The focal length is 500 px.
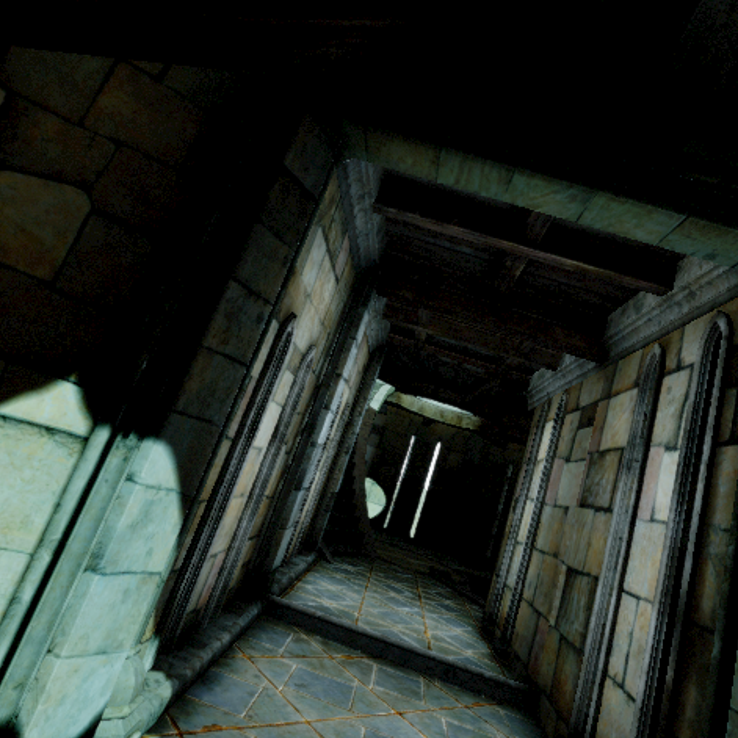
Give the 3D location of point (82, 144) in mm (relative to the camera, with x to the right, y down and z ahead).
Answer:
(-1411, -1117, 2527)

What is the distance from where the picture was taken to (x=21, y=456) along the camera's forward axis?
7.89ft

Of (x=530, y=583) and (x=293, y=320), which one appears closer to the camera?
(x=293, y=320)

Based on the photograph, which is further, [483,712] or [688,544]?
[483,712]

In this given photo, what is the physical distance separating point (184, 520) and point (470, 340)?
573 centimetres

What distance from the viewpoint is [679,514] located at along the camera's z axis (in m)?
3.57

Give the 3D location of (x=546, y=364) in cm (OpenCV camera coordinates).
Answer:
(278, -9, 766)

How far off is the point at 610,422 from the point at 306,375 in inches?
132

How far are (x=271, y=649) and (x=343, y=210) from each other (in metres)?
3.99

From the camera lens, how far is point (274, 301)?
313 cm

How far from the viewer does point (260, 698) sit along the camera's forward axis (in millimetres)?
3773

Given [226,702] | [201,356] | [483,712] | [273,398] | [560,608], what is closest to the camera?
[201,356]

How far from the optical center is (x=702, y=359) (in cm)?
382

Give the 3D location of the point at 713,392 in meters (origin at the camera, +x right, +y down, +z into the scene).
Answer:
(2.52, 0.17, 3.52)

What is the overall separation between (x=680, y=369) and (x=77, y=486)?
4435 mm

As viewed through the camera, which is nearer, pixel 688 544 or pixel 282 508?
pixel 688 544

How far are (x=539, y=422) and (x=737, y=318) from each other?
5.00 metres

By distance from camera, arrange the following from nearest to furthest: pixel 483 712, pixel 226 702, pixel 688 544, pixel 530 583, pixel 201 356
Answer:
pixel 201 356 < pixel 688 544 < pixel 226 702 < pixel 483 712 < pixel 530 583

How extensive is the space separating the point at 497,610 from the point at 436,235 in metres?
5.59

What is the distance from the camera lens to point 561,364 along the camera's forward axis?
750cm

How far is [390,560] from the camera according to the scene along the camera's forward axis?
471 inches

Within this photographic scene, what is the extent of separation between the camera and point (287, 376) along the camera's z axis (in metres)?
4.46

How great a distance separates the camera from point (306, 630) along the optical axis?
5.45m
